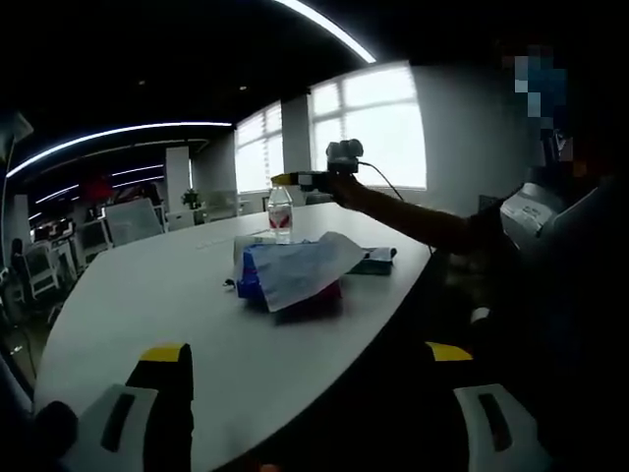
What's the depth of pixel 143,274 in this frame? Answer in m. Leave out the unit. 0.40
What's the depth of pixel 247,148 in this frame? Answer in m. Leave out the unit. 4.26
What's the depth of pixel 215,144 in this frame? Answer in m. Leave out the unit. 4.82
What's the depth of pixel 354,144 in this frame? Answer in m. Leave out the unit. 0.39
